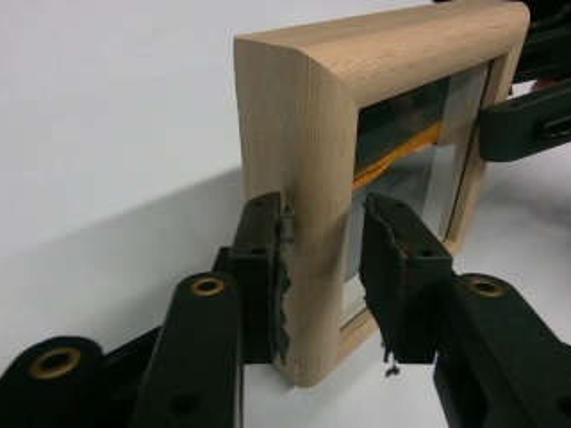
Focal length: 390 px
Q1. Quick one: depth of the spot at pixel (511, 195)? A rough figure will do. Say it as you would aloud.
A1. Ten inches

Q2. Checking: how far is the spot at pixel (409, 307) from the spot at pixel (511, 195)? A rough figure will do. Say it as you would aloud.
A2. Nine inches

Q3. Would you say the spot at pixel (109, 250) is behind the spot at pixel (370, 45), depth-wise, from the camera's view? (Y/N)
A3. Y

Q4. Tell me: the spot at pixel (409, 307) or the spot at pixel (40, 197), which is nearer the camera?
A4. The spot at pixel (409, 307)

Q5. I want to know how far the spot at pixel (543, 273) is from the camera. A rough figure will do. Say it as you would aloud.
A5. Nine inches

